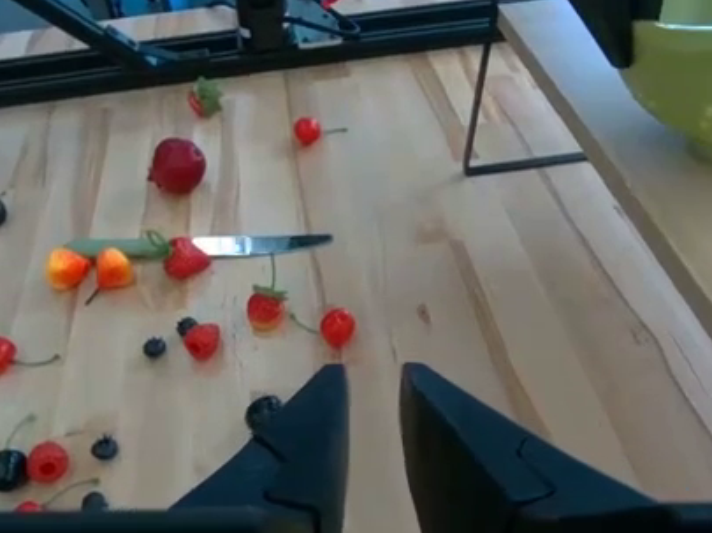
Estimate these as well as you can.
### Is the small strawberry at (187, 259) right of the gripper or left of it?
left

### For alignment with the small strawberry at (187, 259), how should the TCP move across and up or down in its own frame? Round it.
12 centimetres left / 7 centimetres down

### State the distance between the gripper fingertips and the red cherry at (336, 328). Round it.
28 centimetres

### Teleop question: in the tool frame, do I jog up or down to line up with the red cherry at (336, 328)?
down

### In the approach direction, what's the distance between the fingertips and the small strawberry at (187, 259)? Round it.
32 centimetres

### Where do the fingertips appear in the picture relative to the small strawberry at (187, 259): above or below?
below

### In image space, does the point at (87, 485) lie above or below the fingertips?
below

